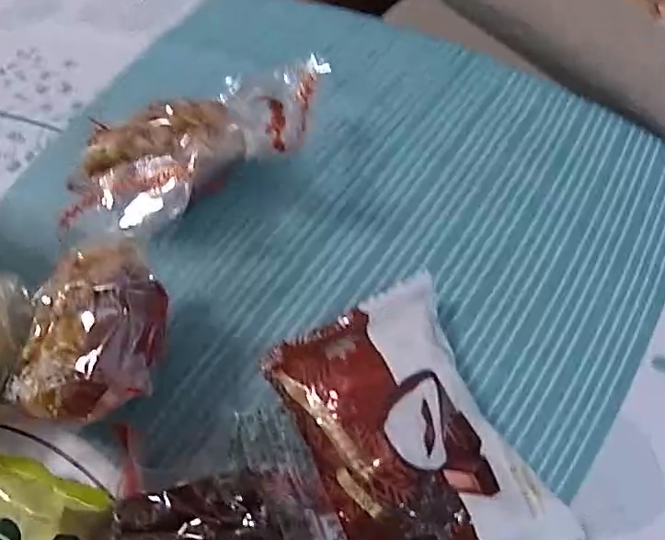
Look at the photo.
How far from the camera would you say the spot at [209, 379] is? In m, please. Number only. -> 0.159
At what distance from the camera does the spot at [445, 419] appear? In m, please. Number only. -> 0.130
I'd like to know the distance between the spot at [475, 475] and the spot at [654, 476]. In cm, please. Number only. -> 6.2
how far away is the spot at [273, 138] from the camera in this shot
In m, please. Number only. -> 0.168
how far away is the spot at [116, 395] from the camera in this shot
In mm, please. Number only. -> 129
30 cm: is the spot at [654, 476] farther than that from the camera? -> No.
